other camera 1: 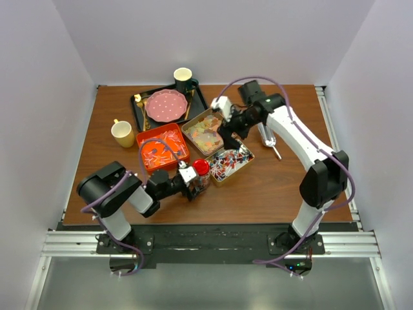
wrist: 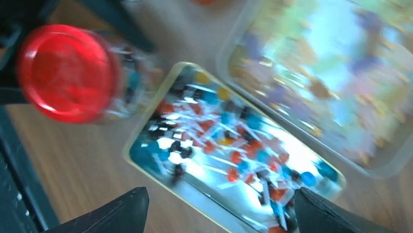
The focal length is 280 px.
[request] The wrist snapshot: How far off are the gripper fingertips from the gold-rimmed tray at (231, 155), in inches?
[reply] 6.3 in
